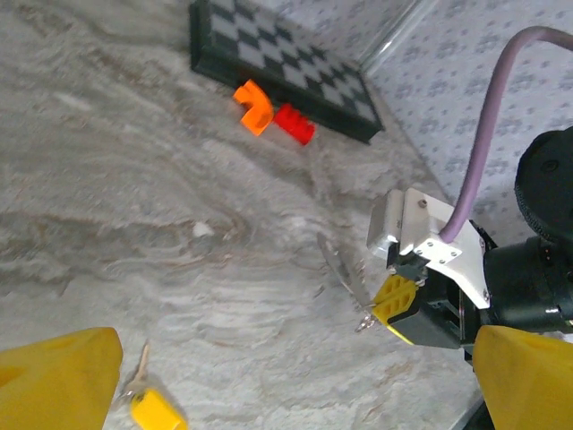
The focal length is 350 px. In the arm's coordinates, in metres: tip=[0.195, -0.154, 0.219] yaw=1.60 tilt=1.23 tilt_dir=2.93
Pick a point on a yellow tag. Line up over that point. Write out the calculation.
Yellow tag: pixel (152, 411)
Where the gripper would land: below the image
Offset right in the image ~ 0.017 m
Offset up in the image ~ 0.020 m
Image right, in the arm's axes = (cos(yaw), sin(yaw)) = (cos(1.60), sin(1.60)) = (-0.029, 1.000)
Image up, in the arm's axes = (-sin(yaw), cos(yaw)) = (-1.000, -0.029)
Move = offset right * image right + offset up * image up = 0.017 * (-0.029, 1.000) + 0.020 * (-1.000, -0.029) = (-0.020, 0.016) m
Goal = tip + move = (0.195, -0.154) + (-0.020, 0.016) = (0.175, -0.138) m
Distance to move = sqrt((-0.020)**2 + 0.016**2) = 0.026 m
Already lined up (within 0.02 m)? 0.026 >= 0.02, so no
